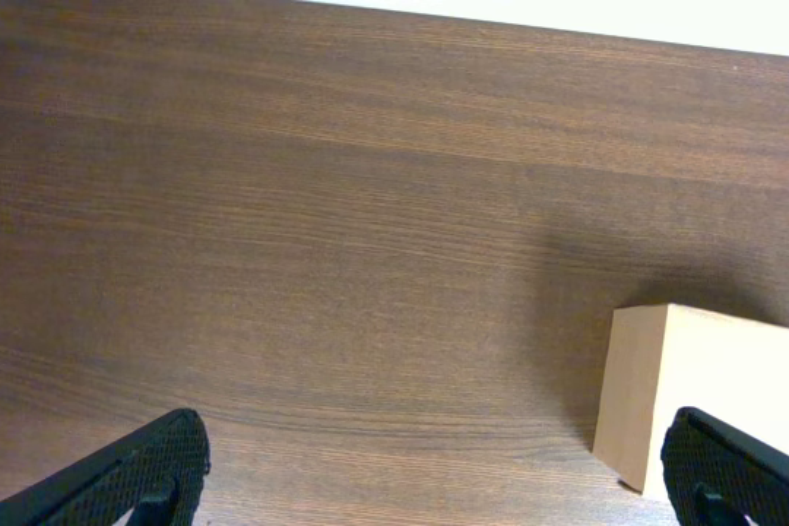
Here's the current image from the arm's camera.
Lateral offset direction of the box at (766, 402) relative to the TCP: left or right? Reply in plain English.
From what I can see, right.
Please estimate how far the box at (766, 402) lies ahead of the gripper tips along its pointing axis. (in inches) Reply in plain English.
7.5 in more.
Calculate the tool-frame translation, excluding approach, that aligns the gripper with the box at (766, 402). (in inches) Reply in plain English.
Go 9.1 in right and 6.5 in down.
